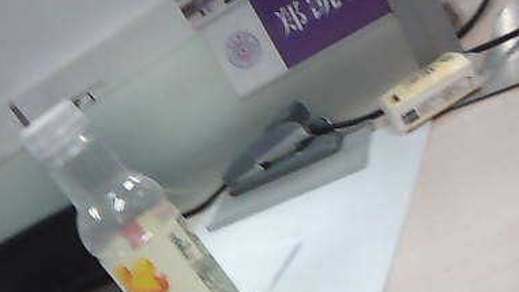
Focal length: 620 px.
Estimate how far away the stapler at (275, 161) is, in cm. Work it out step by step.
True size ≈ 12.0 cm
Edges: (238, 195), (323, 120)
Size in pixels = √((323 - 238)² + (195 - 120)²) = 113 px
Depth = focal length × true size / size in pixels = 620 × 12.0 / 113 = 65.8 cm
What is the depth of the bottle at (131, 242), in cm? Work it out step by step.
True size ≈ 6.0 cm
Edges: (104, 266), (174, 207)
Size in pixels = √((174 - 104)² + (266 - 207)²) = 92 px
Depth = focal length × true size / size in pixels = 620 × 6.0 / 92 = 40.4 cm
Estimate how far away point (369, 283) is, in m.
0.412
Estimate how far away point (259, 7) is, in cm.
60.6
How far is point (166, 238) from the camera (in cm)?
39.4
